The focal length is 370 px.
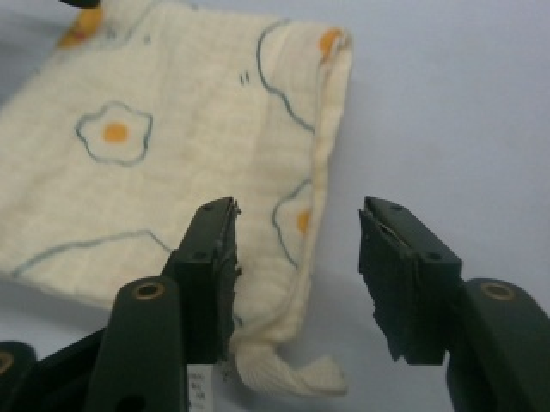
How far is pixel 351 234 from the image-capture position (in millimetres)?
143

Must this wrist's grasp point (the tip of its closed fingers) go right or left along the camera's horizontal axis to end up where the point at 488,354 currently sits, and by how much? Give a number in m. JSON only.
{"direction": "right", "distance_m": 0.025}

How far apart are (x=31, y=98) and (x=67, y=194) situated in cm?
7.0

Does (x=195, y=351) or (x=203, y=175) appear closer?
(x=195, y=351)

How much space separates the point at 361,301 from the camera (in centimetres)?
13.0

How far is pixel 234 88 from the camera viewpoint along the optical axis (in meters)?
0.153

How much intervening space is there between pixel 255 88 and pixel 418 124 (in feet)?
0.247

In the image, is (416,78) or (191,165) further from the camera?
(416,78)

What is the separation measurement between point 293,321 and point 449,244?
7.4 centimetres

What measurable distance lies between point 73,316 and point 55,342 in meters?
0.010

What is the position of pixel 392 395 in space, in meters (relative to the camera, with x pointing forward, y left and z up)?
(0.115, -0.036, -0.058)

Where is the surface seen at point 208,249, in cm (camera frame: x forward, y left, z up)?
(7.5, 1.3, -0.9)

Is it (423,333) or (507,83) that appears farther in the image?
(507,83)

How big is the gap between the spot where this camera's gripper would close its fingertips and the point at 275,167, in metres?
0.021

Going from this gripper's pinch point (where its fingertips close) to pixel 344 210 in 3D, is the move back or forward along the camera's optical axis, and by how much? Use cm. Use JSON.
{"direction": "forward", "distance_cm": 3.6}

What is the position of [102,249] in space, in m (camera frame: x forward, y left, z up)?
(0.118, 0.055, -0.014)

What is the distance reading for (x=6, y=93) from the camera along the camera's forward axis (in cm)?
20.0

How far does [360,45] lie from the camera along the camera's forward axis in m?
0.199

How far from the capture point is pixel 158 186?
0.132m

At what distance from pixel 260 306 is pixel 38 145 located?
0.399 ft

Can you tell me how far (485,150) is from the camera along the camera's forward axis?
15.9 cm

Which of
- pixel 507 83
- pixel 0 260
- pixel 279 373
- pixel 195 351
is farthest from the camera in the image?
pixel 507 83

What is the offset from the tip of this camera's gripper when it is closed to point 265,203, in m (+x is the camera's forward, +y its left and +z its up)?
(0.001, 0.009, 0.007)

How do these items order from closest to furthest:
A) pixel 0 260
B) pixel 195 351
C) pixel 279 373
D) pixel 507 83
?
pixel 195 351 → pixel 279 373 → pixel 0 260 → pixel 507 83

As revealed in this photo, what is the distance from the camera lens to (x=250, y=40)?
0.164 metres

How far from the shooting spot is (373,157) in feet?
0.528

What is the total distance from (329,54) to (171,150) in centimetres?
7.1
